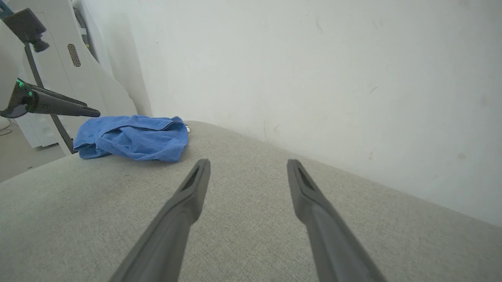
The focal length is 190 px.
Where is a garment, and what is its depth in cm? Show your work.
Position in the image: (133, 137)
Opposite edges: (76, 135), (187, 139)
Apparent span = √((187 - 76)² + (139 - 135)²) = 111 px
Actual span ≈ 20.7 cm
Distance = focal length · actual span / apparent span = 190 · 20.7 / 111 = 35.4 cm
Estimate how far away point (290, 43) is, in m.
0.408
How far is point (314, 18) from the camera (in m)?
0.359
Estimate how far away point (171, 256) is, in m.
0.063
